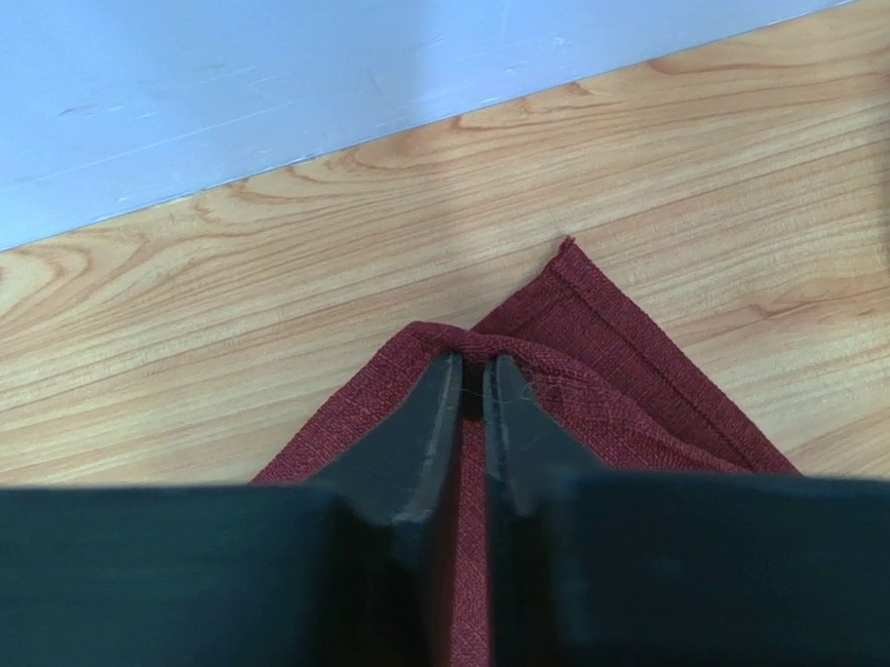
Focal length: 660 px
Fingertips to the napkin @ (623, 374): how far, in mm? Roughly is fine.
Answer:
69 millimetres.
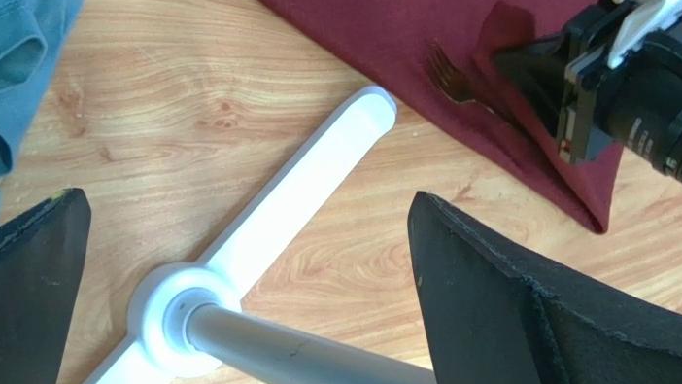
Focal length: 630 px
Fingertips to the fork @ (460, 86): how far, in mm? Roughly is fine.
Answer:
358 millimetres.
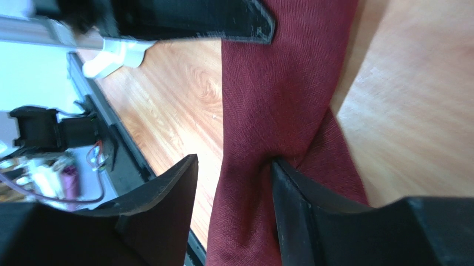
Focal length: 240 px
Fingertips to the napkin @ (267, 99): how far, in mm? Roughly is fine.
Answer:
43 millimetres.
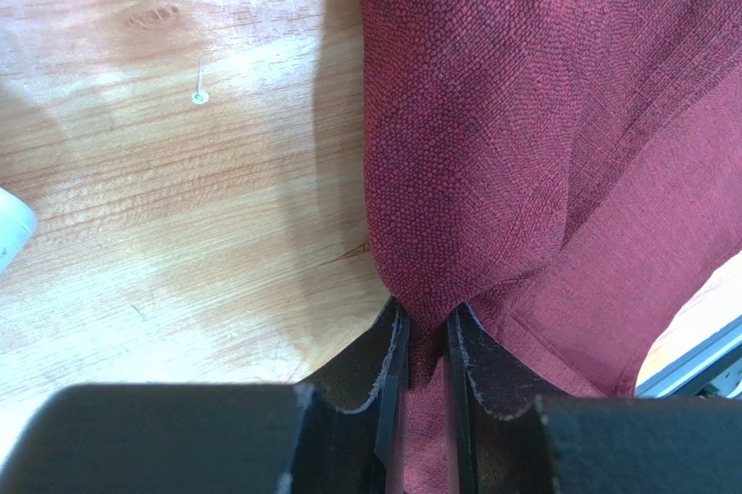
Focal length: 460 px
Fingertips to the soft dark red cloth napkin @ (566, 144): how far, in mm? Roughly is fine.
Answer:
66 millimetres.
